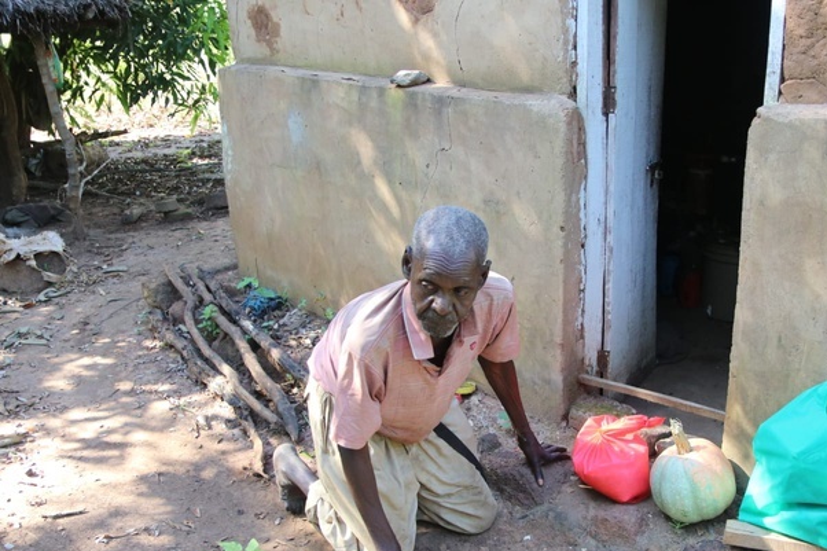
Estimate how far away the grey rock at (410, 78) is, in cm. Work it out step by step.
Edge pixels: (390, 78), (430, 78)
True span: about 21.0 cm
Apparent span = 430 - 390 = 40 px
Focal length: about 810 px
Depth = focal length * true span / apparent span = 810 * 21.0 / 40 = 425.2 cm
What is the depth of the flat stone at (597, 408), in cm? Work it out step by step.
Edge pixels: (568, 424), (631, 406)
True span: about 32.3 cm
Apparent span = sqrt((631 - 568)^2 + (424 - 406)^2) = 66 px
Depth = focal length * true span / apparent span = 810 * 32.3 / 66 = 396.4 cm
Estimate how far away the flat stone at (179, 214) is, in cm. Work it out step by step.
Edge pixels: (163, 218), (194, 213)
True span: about 33.2 cm
Apparent span = sqrt((194 - 163)^2 + (218 - 213)^2) = 31 px
Depth = focal length * true span / apparent span = 810 * 33.2 / 31 = 867.5 cm
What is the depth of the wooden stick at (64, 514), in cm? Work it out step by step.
Edge pixels: (42, 518), (86, 510)
True span: about 20.1 cm
Apparent span = sqrt((86 - 42)^2 + (518 - 510)^2) = 45 px
Depth = focal length * true span / apparent span = 810 * 20.1 / 45 = 361.8 cm
